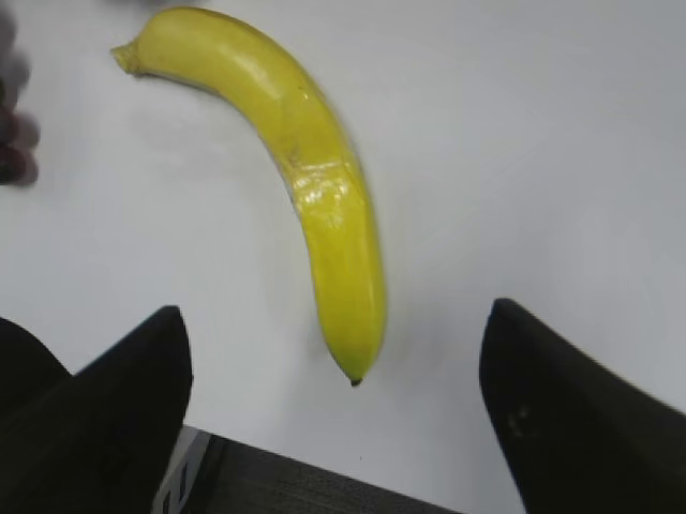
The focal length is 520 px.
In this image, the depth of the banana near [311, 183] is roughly 22.8 centimeters.
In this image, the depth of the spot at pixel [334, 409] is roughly 27.0 centimeters.
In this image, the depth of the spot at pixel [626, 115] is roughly 25.8 centimeters.
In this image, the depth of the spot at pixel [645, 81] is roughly 25.7 centimeters.
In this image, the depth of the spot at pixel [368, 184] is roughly 25.8 centimeters.
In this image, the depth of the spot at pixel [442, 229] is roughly 26.2 centimeters.
